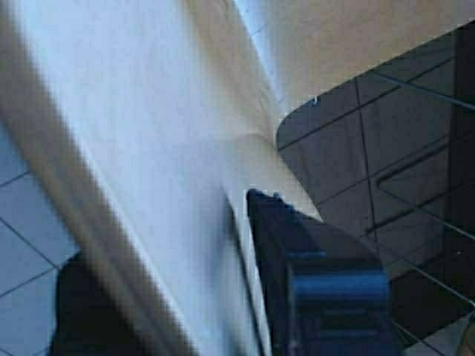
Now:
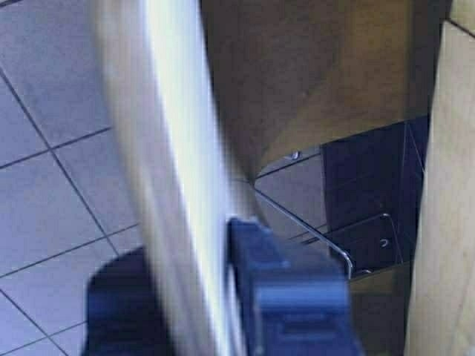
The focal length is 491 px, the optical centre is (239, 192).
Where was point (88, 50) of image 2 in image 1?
out of view
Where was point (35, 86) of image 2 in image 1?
out of view
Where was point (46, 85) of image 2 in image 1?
out of view
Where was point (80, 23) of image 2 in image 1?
out of view
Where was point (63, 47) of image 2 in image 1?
out of view
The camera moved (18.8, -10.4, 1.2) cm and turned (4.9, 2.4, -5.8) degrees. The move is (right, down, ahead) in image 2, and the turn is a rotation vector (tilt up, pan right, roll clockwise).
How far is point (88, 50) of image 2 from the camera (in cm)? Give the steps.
Match in image 1: out of view, so can't triangulate
Depth by eye ≈ 79.0 cm
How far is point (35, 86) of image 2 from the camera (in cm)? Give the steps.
Match in image 1: out of view, so can't triangulate
Depth by eye ≈ 79.4 cm
